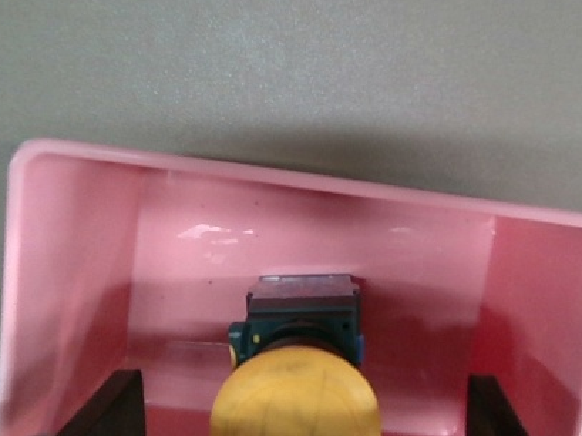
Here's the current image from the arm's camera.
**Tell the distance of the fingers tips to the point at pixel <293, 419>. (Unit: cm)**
4.3 centimeters

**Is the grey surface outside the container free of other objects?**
Yes, the visible part is bare.

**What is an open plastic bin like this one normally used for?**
Holding or storing things.

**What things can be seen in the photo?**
A pink bin, a dark device with a round yellow part, gripper fingers and a grey surface.

